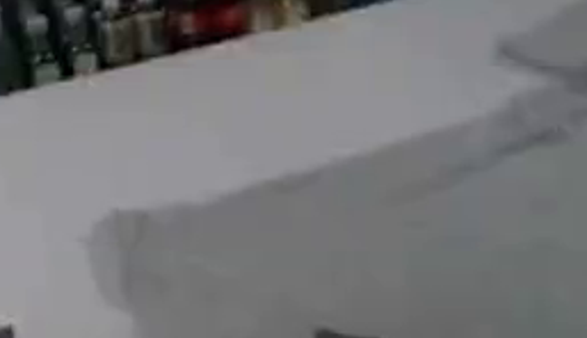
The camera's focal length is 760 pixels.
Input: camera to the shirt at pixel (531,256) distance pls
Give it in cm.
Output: 42.0
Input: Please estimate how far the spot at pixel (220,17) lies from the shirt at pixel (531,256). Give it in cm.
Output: 111.2
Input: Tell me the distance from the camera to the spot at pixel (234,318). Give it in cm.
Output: 38.2
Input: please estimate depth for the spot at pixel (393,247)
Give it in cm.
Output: 42.6
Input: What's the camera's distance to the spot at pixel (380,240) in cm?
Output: 43.3
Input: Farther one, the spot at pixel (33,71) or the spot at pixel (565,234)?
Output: spot at pixel (33,71)
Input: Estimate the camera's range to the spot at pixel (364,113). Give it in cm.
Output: 55.1
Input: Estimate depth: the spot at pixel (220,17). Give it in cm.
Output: 144.8
